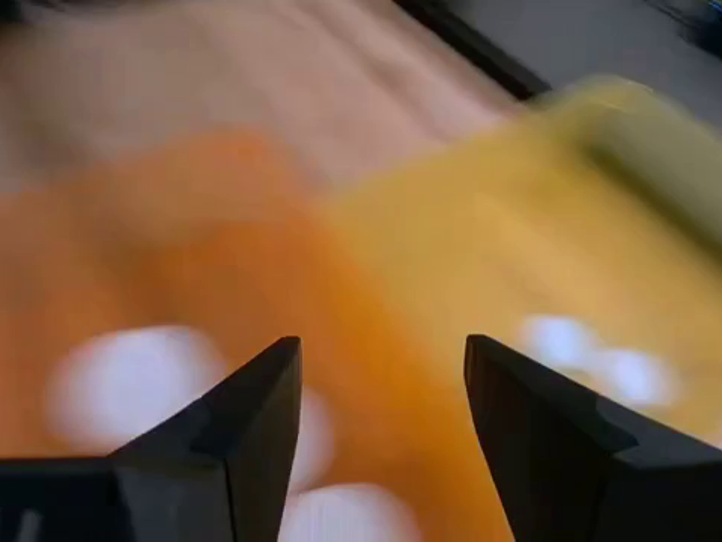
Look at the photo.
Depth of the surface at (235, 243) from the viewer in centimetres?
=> 29.7cm
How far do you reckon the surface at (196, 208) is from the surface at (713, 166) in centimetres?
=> 33.9cm
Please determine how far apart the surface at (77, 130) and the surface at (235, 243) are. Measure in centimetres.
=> 15.8cm
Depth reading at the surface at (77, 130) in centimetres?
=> 34.0cm
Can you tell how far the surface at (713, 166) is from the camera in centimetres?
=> 32.8cm
